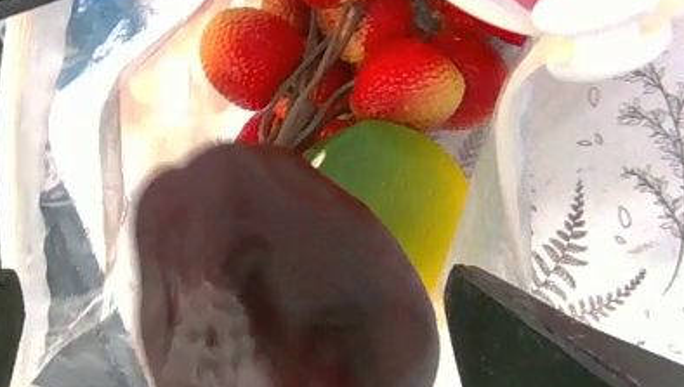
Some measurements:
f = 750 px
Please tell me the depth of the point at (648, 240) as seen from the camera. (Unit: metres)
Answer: The point at (648, 240) sits about 0.321 m away.
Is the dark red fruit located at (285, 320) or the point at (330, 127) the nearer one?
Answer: the dark red fruit located at (285, 320)
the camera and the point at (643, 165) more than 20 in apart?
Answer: no
